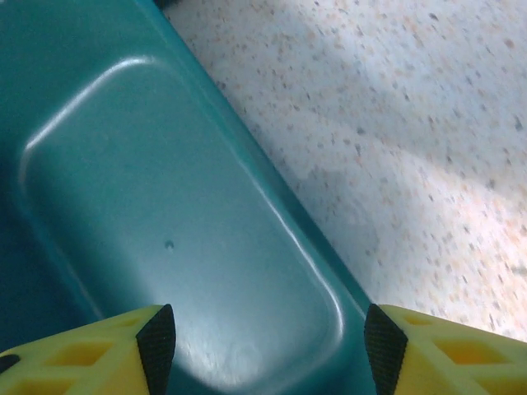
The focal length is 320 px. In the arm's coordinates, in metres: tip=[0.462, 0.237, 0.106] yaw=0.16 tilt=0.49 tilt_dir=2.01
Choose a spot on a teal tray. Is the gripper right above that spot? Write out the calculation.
Teal tray: pixel (142, 197)
Where the gripper would land: (291, 263)
Offset right in the picture ~ -0.089 m
Offset up in the picture ~ 0.038 m
Picture right, in the arm's axes = (cos(yaw), sin(yaw)) = (cos(0.16), sin(0.16)) = (0.987, 0.159)
Picture up, in the arm's axes = (-sin(yaw), cos(yaw)) = (-0.159, 0.987)
Move = offset right * picture right + offset up * picture up = -0.089 * (0.987, 0.159) + 0.038 * (-0.159, 0.987) = (-0.094, 0.023) m
New position = tip + move = (0.462, 0.237) + (-0.094, 0.023) = (0.368, 0.260) m
Distance to move = sqrt((-0.094)**2 + 0.023**2) = 0.097 m
Lined up (within 0.02 m)? 0.097 >= 0.02, so no
